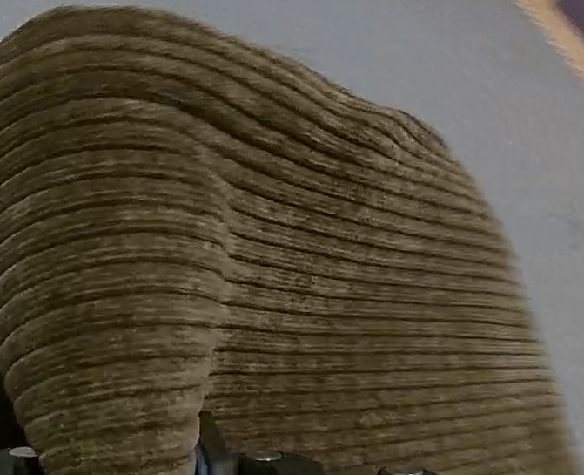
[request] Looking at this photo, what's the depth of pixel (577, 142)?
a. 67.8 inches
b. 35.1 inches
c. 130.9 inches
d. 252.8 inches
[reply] b.
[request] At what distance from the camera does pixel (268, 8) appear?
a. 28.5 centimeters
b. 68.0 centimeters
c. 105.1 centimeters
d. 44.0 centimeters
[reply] b.
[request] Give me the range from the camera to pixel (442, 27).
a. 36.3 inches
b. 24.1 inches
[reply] a.
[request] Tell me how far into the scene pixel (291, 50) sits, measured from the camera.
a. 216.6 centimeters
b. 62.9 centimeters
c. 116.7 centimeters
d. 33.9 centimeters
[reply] b.
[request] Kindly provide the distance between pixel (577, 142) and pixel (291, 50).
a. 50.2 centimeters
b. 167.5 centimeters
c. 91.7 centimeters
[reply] a.
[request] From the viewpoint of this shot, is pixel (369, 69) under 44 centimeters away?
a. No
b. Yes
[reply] a.
